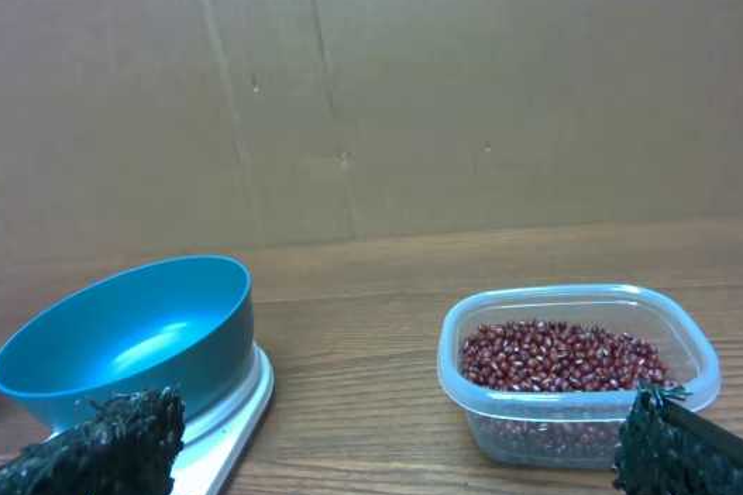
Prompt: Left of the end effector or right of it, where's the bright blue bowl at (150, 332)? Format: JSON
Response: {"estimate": "left"}

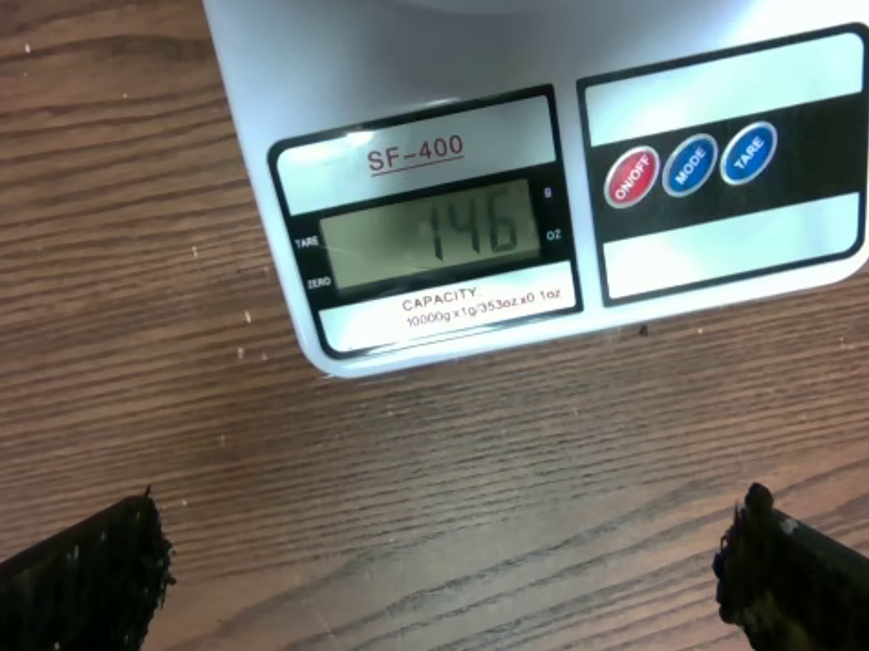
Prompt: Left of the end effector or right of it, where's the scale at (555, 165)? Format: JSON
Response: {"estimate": "right"}

